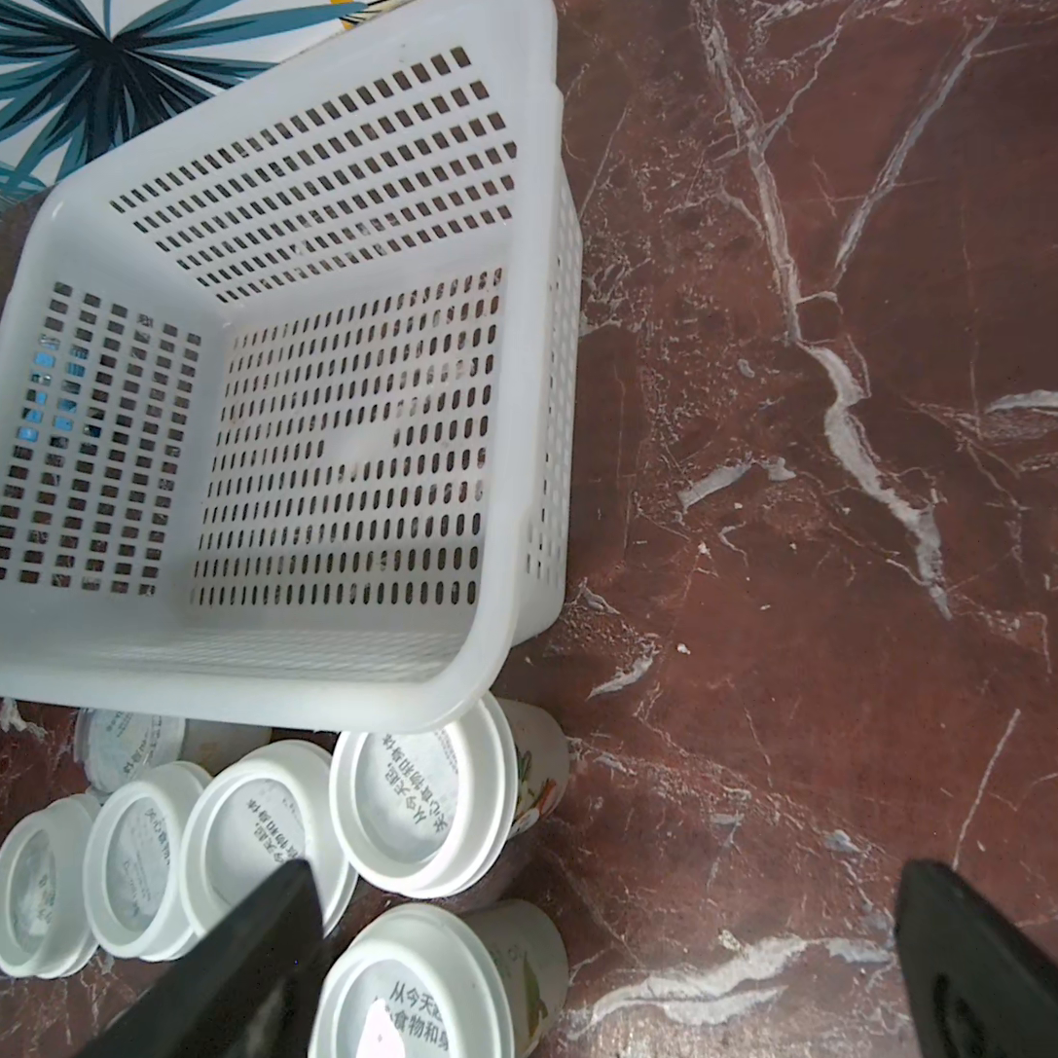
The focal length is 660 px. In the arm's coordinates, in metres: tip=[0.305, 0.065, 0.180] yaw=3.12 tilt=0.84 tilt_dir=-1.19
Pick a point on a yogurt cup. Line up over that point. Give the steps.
Yogurt cup: at (429, 796)
Going straight down, the gripper lands at: (794, 797)
Gap right in the image ≈ -0.116 m
Gap up in the image ≈ 0.000 m
Image right, in the arm's axes = (cos(yaw), sin(yaw)) = (cos(3.12), sin(3.12)) = (-1.000, 0.022)
Image up, in the arm's axes = (-sin(yaw), cos(yaw)) = (-0.022, -1.000)
Move = gap right × image right + gap up × image up = -0.116 × (-1.000, 0.022) + 0.000 × (-0.022, -1.000) = (0.116, -0.003) m
Target = tip + move = (0.305, 0.065) + (0.116, -0.003) = (0.421, 0.062) m
Length of the move = √(0.116² + (-0.003)²) = 0.116 m
Lined up to begin with (within 0.02 m)? 0.116 ≥ 0.02, so no
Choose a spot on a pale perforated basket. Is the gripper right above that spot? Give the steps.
Pale perforated basket: at (261, 504)
Going straight down, the gripper lands at: (794, 797)
Gap right in the image ≈ -0.299 m
Gap up in the image ≈ 0.143 m
Image right, in the arm's axes = (cos(yaw), sin(yaw)) = (cos(3.12), sin(3.12)) = (-1.000, 0.022)
Image up, in the arm's axes = (-sin(yaw), cos(yaw)) = (-0.022, -1.000)
Move = gap right × image right + gap up × image up = -0.299 × (-1.000, 0.022) + 0.143 × (-0.022, -1.000) = (0.296, -0.150) m
Target = tip + move = (0.305, 0.065) + (0.296, -0.150) = (0.601, -0.085) m
Length of the move = √(0.296² + (-0.150)²) = 0.332 m
Lined up (within 0.02 m)? 0.332 ≥ 0.02, so no
